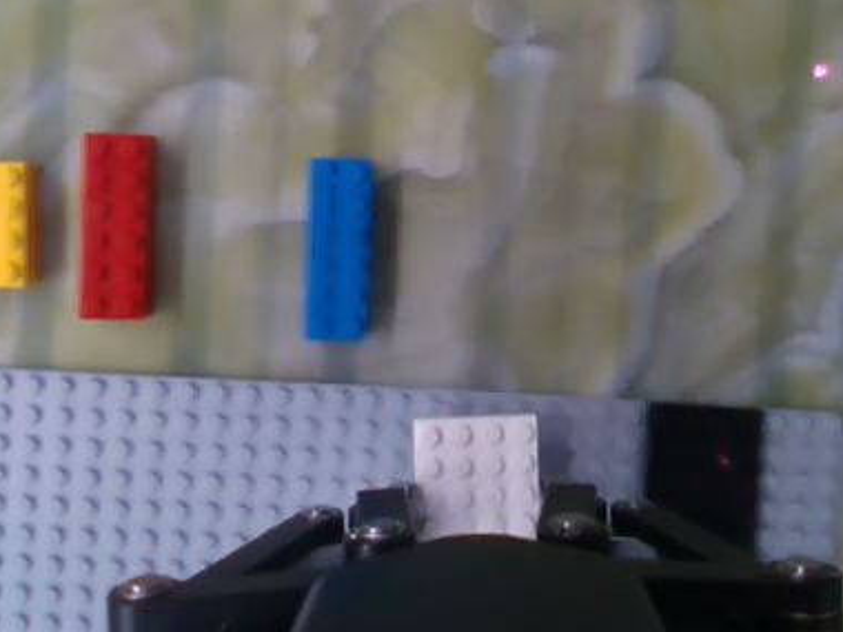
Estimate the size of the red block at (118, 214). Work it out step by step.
Physical size: about 4.6 cm
Edges: (116, 318), (120, 137)
Size in the image = sqrt((120 - 116)^2 + (318 - 137)^2) = 181 px
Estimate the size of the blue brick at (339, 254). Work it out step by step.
Physical size: about 4.6 cm
Edges: (337, 340), (342, 161)
Size in the image = sqrt((342 - 337)^2 + (340 - 161)^2) = 179 px
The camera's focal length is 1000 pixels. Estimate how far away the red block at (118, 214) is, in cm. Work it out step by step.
Depth = focal length * physical size / size in the image = 1000 * 4.6 / 181 = 25.4 cm
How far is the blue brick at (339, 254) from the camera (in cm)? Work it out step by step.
Depth = focal length * physical size / size in the image = 1000 * 4.6 / 179 = 25.7 cm
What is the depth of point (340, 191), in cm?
25.7
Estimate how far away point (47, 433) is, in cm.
26.3
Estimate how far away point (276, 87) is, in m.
0.27
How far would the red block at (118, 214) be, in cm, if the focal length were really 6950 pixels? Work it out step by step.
Depth = focal length * physical size / size in the image = 6950 * 4.6 / 181 = 176.6 cm
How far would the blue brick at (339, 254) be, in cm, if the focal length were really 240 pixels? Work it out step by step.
Depth = focal length * physical size / size in the image = 240 * 4.6 / 179 = 6.2 cm
